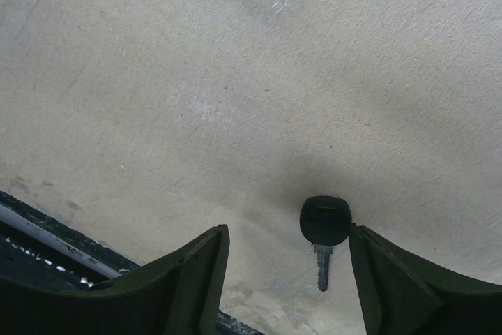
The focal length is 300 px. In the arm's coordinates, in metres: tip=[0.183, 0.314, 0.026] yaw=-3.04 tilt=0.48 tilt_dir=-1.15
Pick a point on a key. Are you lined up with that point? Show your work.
Key: at (323, 250)
Going straight down, the gripper lands at: (294, 211)
Offset right in the picture: about 0.017 m
Offset up in the picture: about -0.022 m
Picture right, in the arm's axes = (cos(yaw), sin(yaw)) = (cos(-3.04), sin(-3.04)) = (-0.995, -0.101)
Picture up, in the arm's axes = (-sin(yaw), cos(yaw)) = (0.101, -0.995)
Move = offset right * picture right + offset up * picture up = 0.017 * (-0.995, -0.101) + (-0.022) * (0.101, -0.995) = (-0.019, 0.020) m
Target = tip + move = (0.183, 0.314) + (-0.019, 0.020) = (0.164, 0.334) m
Distance to move = sqrt((-0.019)^2 + 0.020^2) = 0.028 m
Lined up (within 0.02 m)? 0.028 >= 0.02, so no
